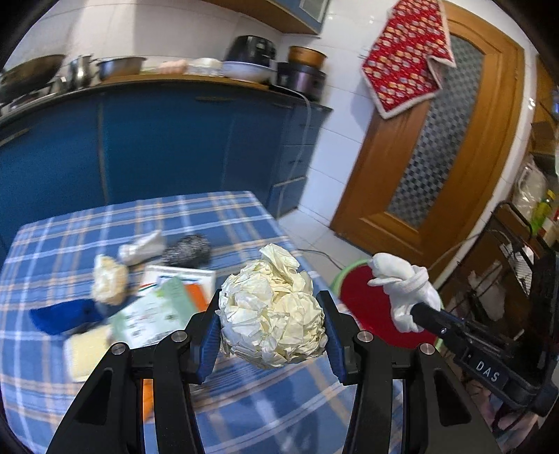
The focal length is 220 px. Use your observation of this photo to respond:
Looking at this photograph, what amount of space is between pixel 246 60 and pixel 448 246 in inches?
59.72

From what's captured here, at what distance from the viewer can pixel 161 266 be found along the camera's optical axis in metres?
0.240

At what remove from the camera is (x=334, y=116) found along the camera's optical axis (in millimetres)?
1178

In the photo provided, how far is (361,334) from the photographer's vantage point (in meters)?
0.077

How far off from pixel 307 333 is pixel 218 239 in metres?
0.267

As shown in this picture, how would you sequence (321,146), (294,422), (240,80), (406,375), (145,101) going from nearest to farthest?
(406,375) < (294,422) < (145,101) < (240,80) < (321,146)

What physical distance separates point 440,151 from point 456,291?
0.809 meters

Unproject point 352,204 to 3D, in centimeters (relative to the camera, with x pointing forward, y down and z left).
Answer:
(129.0, -21.9, -48.9)

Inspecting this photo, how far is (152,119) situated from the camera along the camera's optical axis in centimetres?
46.0

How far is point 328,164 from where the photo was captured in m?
1.348

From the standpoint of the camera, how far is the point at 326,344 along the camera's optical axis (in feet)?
0.307

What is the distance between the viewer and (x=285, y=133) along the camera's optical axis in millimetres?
999

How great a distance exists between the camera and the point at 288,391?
177 mm

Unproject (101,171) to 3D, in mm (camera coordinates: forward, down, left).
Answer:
(417, -180, 463)

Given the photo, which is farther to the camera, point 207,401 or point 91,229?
point 91,229

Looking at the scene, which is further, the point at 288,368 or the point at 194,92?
the point at 194,92

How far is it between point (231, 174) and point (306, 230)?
735mm
